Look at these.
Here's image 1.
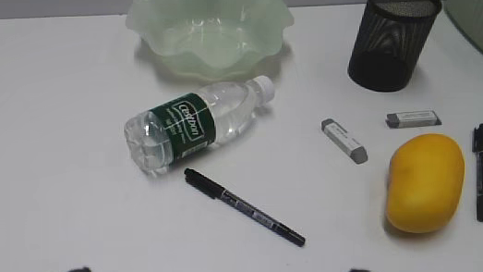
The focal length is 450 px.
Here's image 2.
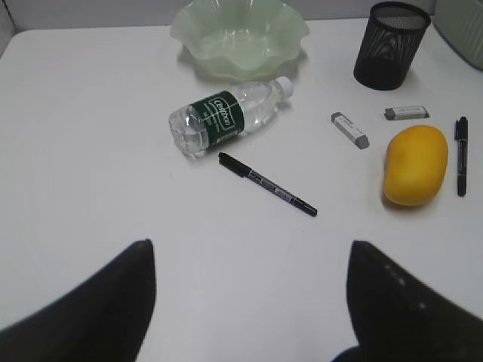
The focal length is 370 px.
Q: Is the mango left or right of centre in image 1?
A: right
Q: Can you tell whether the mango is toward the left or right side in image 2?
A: right
